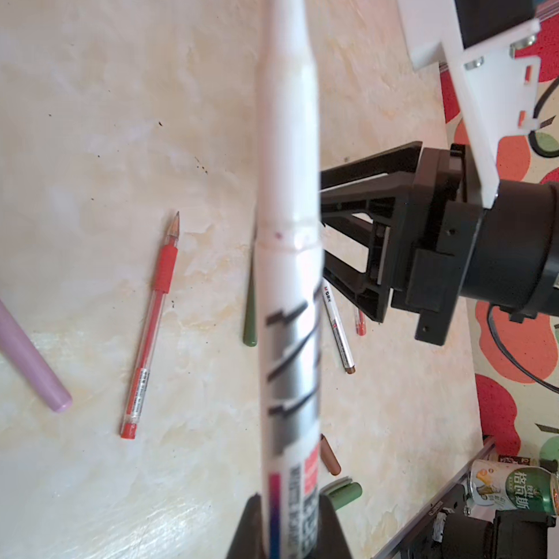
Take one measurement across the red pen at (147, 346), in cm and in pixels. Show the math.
Physical size: about 13.8 cm
Endpoints: (127, 438), (177, 212)
Size in the image = sqrt((177 - 127)^2 + (438 - 212)^2) = 231 px
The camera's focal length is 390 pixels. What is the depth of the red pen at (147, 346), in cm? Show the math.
Depth = focal length * physical size / size in the image = 390 * 13.8 / 231 = 23.3 cm
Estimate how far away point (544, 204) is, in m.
0.171
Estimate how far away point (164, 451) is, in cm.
24.6
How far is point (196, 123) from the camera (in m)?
0.296
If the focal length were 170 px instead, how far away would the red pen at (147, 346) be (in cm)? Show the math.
Depth = focal length * physical size / size in the image = 170 * 13.8 / 231 = 10.2 cm
